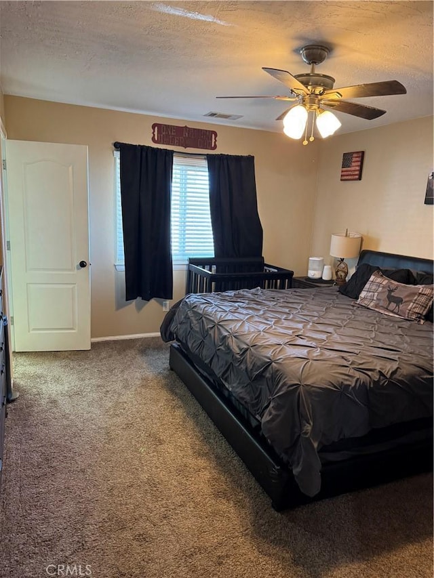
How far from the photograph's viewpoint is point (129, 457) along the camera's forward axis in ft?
7.88

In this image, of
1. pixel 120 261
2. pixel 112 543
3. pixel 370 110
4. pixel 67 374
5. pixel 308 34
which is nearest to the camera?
pixel 112 543

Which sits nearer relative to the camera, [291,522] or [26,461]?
[291,522]

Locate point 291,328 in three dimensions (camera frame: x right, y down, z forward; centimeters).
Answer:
(52, 28, 270)

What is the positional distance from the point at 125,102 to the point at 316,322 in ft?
8.96

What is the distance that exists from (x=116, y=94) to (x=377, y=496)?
362cm

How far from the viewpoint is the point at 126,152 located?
4.08 metres

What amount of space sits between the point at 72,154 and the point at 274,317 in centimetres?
248

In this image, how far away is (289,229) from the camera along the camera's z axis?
5.10 meters

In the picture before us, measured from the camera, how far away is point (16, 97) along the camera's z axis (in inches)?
144

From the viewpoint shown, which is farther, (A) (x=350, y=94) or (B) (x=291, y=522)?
(A) (x=350, y=94)

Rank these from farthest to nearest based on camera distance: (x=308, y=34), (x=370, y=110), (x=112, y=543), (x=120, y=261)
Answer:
(x=120, y=261) → (x=370, y=110) → (x=308, y=34) → (x=112, y=543)

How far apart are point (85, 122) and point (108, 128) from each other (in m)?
0.23

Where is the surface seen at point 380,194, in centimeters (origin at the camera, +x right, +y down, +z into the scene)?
(177, -103, 420)

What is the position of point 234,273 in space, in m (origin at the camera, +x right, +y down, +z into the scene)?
(0.20, -0.18, 4.41)

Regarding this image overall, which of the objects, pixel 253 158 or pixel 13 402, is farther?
pixel 253 158

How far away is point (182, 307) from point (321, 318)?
3.83 ft

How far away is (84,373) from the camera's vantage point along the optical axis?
3531mm

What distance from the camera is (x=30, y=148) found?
3609 millimetres

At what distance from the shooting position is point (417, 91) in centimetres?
299

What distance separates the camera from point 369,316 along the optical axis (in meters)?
3.16

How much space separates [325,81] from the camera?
2.42 m

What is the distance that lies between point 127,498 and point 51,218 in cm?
273
